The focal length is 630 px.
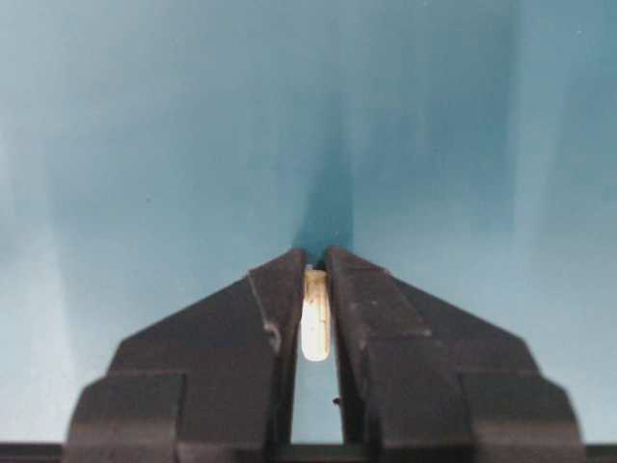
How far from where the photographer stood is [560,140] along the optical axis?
0.151 metres

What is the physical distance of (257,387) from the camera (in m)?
0.084

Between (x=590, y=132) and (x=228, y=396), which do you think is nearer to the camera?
(x=228, y=396)

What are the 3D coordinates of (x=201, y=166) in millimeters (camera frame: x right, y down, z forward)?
(-25, -18, 154)

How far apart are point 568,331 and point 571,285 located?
1.3 cm

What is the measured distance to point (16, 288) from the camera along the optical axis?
0.537 feet

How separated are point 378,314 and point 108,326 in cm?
9.2

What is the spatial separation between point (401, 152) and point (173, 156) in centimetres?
5.6

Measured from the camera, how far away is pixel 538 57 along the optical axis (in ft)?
0.478

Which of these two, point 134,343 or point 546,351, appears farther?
point 546,351

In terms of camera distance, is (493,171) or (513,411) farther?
(493,171)

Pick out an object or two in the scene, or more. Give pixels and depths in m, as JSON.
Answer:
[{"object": "rod", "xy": [316, 323], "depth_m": 0.148}]

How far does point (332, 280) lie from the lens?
138 mm

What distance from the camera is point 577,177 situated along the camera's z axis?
15.4 cm

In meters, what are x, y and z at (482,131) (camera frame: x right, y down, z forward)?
(0.043, -0.026, 0.151)

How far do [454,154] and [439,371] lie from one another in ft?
0.275

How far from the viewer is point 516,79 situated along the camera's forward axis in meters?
0.147

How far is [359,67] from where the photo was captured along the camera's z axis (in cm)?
14.7
